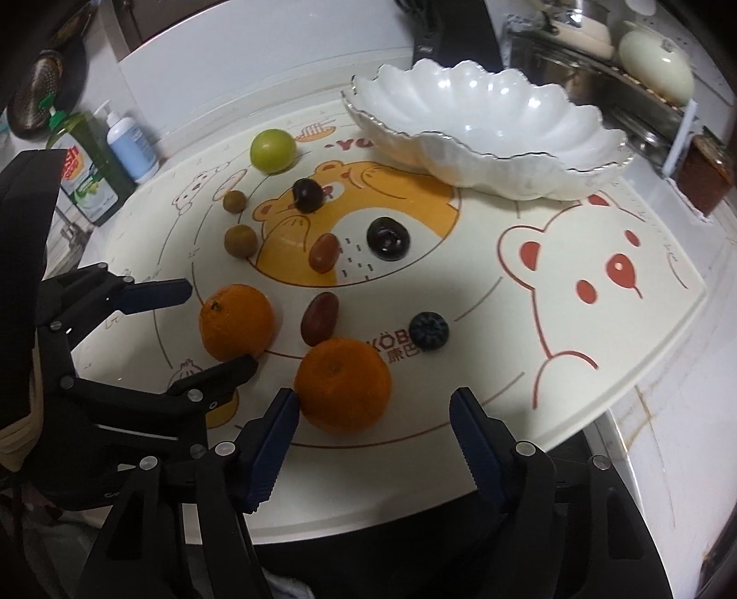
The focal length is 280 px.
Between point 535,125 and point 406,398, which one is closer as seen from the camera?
point 406,398

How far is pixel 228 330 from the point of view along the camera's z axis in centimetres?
13.8

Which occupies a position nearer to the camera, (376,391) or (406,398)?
(376,391)

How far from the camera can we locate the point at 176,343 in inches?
7.02

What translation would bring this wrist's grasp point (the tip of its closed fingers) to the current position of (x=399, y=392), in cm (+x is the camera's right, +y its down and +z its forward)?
(1.3, 0.3, 1.8)

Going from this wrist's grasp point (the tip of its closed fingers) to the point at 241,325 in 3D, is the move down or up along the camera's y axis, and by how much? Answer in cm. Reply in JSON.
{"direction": "up", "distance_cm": 3.2}

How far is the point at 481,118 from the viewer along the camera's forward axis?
26.8cm

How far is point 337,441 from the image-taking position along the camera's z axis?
0.138 meters

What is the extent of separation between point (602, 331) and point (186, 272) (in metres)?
0.329

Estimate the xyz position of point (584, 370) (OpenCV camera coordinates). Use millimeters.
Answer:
(130, 32, 136)

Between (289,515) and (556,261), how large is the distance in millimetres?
238

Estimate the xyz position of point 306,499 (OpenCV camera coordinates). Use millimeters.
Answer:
(-35, 95, 124)

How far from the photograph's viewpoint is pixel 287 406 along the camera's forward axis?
0.321 ft

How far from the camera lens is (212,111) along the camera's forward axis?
1.137 feet

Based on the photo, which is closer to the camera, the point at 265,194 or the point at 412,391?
the point at 412,391

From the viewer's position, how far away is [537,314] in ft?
0.516

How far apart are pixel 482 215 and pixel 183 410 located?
228 millimetres

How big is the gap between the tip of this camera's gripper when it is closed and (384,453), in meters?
0.033

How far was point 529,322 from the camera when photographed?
0.156 meters

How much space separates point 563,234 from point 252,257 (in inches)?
9.85

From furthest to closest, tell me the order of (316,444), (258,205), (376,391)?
1. (258,205)
2. (316,444)
3. (376,391)

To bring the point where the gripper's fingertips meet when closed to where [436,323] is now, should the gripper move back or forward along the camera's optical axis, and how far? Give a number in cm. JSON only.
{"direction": "forward", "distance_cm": 1.9}

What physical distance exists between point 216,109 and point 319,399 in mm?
534

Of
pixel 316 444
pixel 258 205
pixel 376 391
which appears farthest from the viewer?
pixel 258 205

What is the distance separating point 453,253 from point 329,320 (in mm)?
95

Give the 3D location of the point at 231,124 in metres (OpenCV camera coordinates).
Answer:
(-0.256, -0.349, 0.380)

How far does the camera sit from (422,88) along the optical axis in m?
0.269
